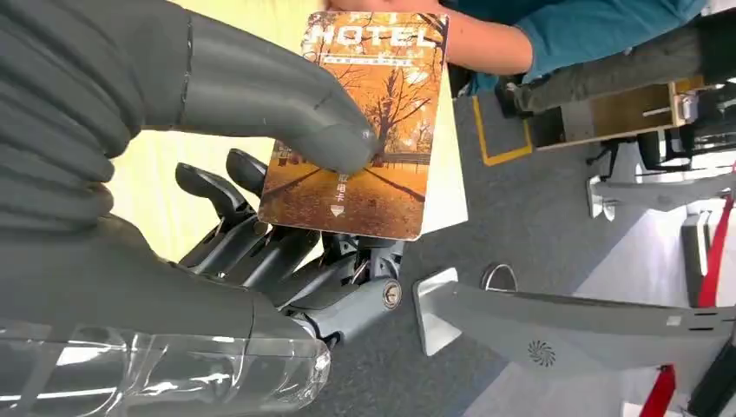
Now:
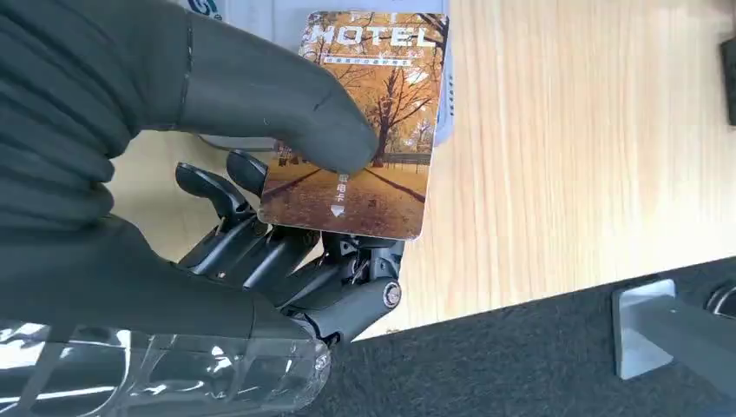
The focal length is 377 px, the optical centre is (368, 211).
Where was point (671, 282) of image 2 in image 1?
[454, 270]
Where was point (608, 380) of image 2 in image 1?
[418, 359]
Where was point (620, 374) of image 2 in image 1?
[425, 352]
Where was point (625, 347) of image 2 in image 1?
[426, 328]
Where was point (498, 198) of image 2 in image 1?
[185, 215]
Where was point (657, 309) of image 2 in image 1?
[447, 293]
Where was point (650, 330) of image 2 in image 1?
[440, 311]
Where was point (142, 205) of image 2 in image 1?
out of view
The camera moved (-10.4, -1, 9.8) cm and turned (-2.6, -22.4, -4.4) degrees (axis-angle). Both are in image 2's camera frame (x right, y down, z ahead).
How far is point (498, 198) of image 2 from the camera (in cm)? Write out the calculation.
Same point in image 1: (185, 215)
Lens distortion: small
Without the rotation = (185, 215) rotated by (2.6, 22.4, 4.4) degrees = (346, 191)
Disparity in x = 346 − 498 = -152 px
Pixels from centre = 346 − 368 = -22 px
Depth = (focal length × move right − pixels from centre × move ahead) / disparity = (377 × (-10.4) − (-22) × 9.8) / (-152) = (-3920.8 − (-215.6)) / (-152) = -3705.2 / (-152) = 24.4 cm
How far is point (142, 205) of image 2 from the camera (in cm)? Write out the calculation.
Same point in image 1: out of view, so can't triangulate
Depth by eye ≈ 17.2 cm
